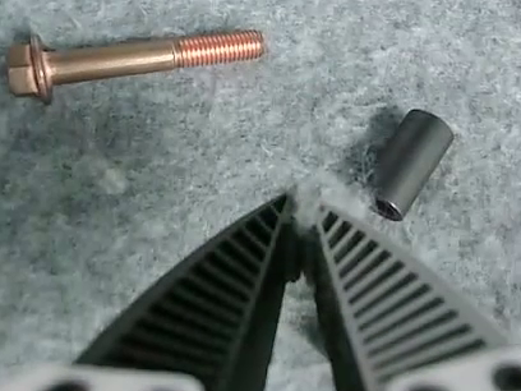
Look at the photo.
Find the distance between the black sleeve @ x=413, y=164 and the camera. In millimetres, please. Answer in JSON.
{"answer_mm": 182}
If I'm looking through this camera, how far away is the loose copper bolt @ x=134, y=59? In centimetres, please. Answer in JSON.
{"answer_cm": 17.4}
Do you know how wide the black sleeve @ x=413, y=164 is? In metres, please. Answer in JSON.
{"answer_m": 0.018}
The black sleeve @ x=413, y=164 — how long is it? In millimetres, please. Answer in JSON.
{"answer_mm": 37}
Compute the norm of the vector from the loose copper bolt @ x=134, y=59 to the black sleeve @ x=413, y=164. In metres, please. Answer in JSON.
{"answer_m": 0.091}
